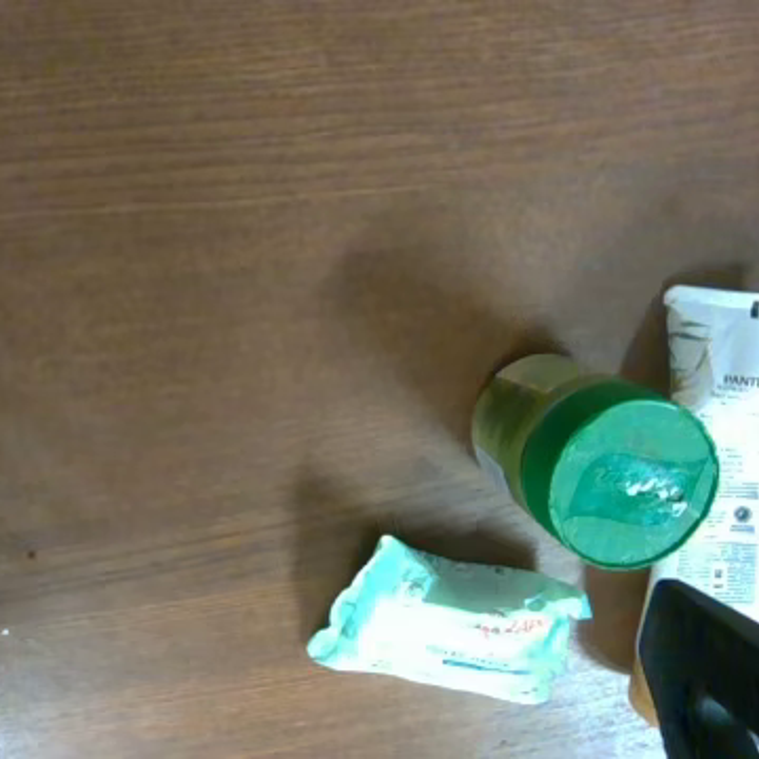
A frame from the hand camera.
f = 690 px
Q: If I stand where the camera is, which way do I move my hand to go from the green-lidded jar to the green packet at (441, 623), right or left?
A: Left.
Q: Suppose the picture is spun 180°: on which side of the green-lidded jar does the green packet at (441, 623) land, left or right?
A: Right.
